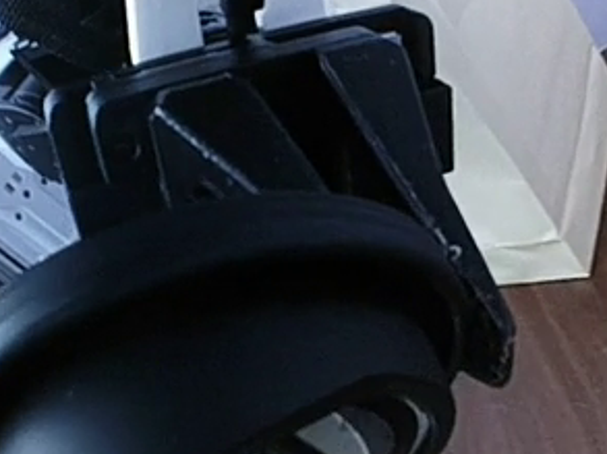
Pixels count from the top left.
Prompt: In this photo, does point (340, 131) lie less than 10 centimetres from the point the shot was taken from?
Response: Nope

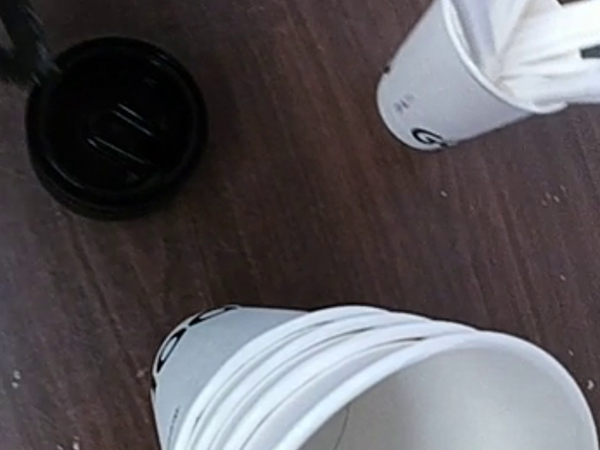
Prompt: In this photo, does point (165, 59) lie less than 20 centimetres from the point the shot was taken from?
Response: Nope

